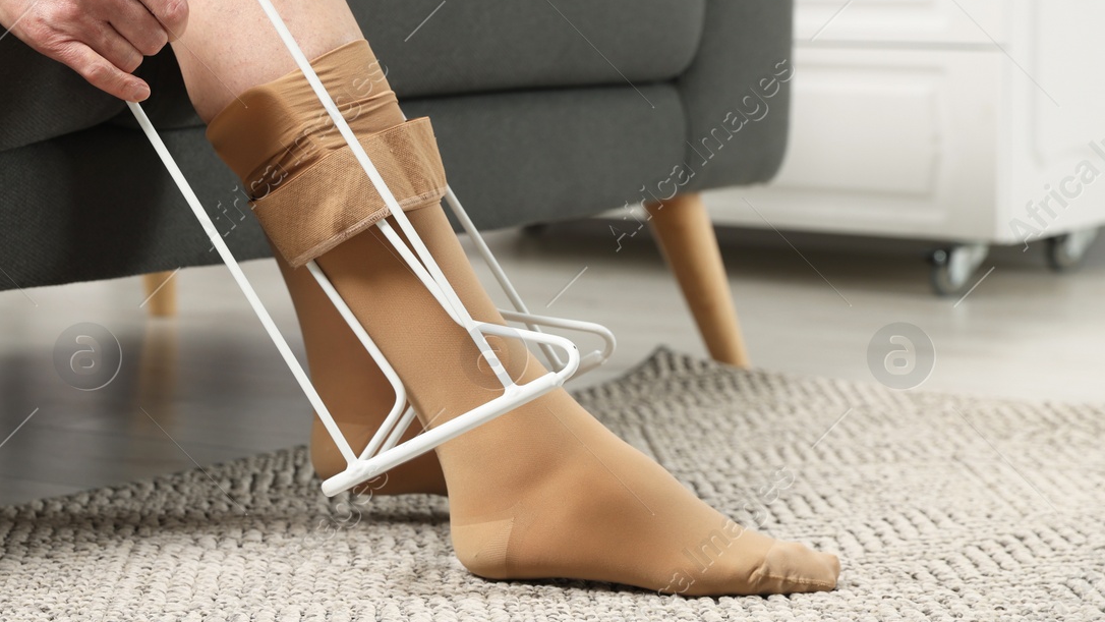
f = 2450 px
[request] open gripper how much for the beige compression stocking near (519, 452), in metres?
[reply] ~0.116 metres.
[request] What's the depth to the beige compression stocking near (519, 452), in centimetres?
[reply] ~133.0 centimetres.
